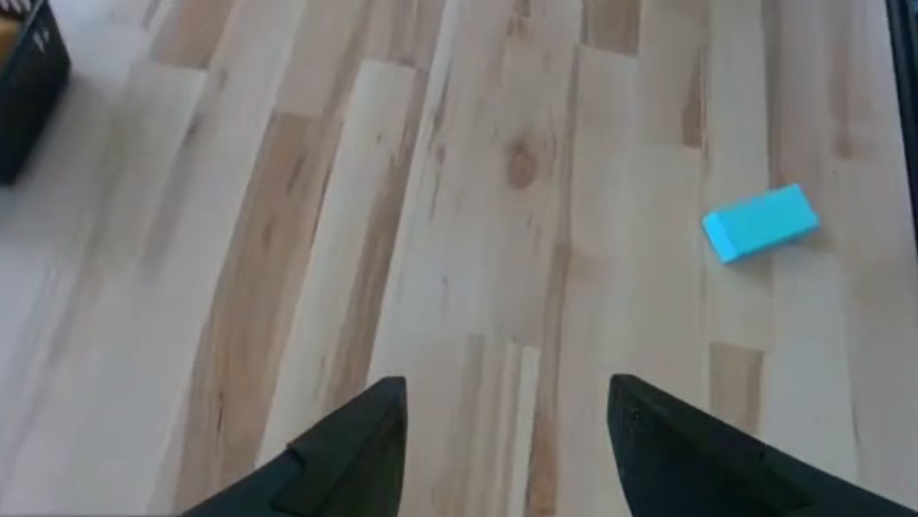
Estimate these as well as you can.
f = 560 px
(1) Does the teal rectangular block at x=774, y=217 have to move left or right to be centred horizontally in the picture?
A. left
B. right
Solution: A
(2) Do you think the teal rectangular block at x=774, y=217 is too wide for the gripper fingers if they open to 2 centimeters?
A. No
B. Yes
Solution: B
